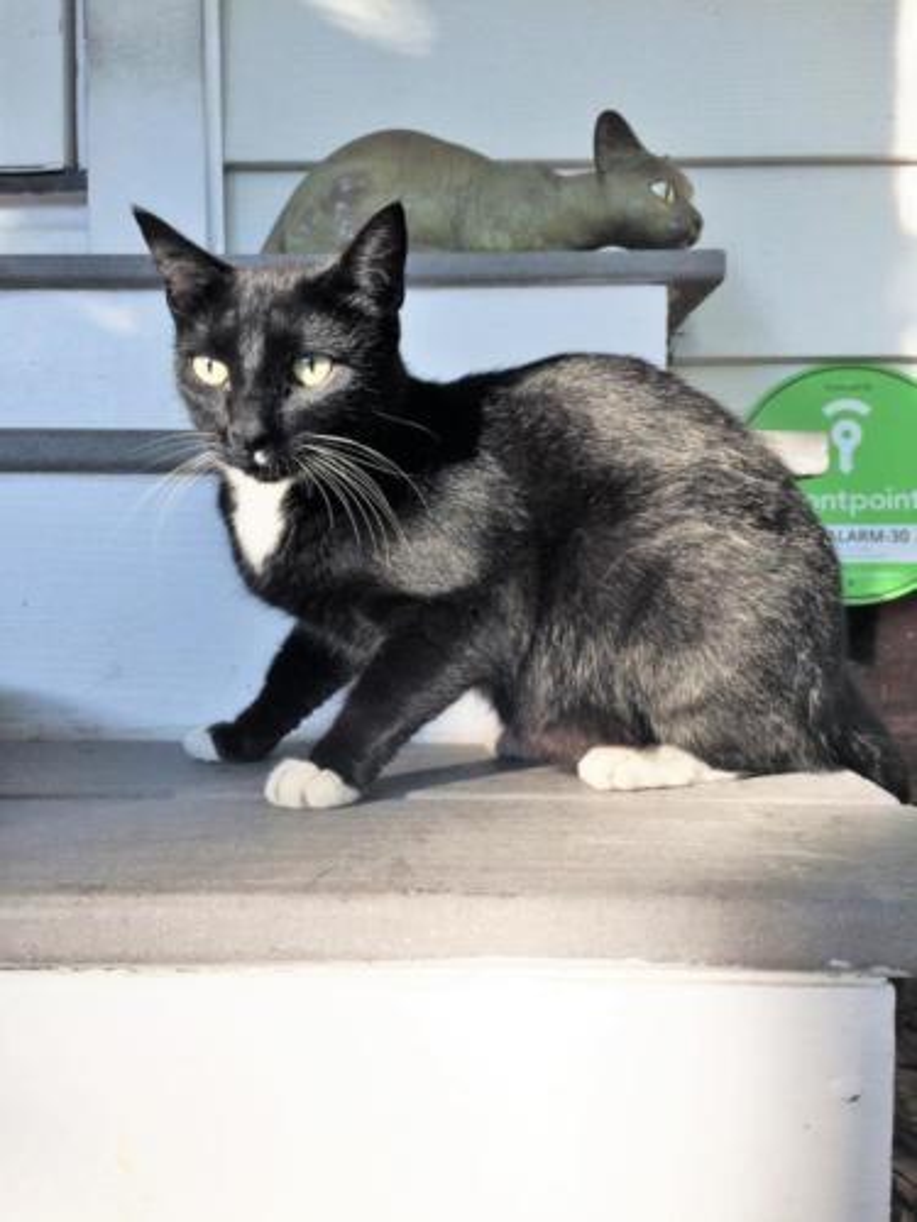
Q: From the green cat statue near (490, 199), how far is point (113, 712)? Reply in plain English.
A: The distance is about 0.5 m.
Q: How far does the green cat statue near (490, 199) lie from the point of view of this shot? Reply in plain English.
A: Close to 1.5 m.
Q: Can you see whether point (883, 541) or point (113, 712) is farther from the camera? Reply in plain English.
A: Point (883, 541), it's more distant.
